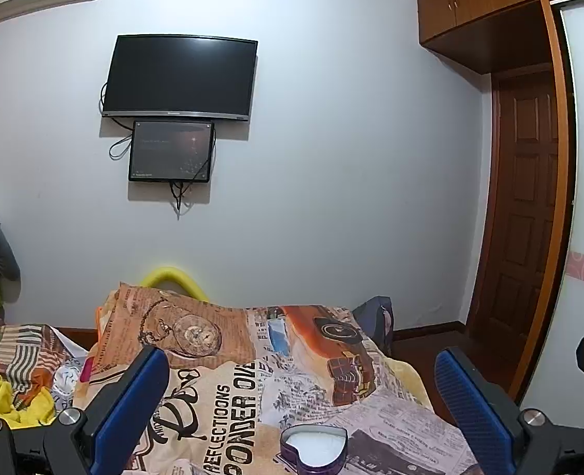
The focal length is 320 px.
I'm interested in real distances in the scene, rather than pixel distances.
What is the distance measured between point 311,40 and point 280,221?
3.444 ft

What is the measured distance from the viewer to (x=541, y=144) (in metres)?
1.512

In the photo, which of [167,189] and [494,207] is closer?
[167,189]

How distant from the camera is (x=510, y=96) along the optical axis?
5.641ft

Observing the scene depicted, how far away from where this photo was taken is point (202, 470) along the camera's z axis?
1.024 ft

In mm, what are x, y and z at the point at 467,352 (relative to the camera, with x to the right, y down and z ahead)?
(1214, 781, 1862)

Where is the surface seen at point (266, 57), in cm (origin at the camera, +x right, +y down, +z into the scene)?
(-14.1, -95.7, 150.0)

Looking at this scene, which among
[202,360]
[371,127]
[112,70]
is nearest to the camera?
[202,360]

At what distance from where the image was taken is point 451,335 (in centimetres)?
210.7

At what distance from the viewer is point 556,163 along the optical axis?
4.633 feet

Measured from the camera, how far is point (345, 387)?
0.598 metres

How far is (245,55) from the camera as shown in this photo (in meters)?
1.402

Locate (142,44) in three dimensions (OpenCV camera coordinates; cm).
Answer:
(-74.1, -96.1, 123.7)

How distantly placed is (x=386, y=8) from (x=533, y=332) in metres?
2.054

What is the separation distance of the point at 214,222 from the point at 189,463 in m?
1.327

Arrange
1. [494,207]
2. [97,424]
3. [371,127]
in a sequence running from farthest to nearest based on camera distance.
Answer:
[494,207] > [371,127] > [97,424]

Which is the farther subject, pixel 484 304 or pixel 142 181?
pixel 484 304

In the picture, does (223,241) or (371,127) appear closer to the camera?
(223,241)

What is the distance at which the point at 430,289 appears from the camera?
2069 mm

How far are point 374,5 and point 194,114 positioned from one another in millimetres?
1362

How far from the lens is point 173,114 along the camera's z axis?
1354 millimetres

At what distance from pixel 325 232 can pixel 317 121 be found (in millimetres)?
612

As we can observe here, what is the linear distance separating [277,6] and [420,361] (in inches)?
90.53
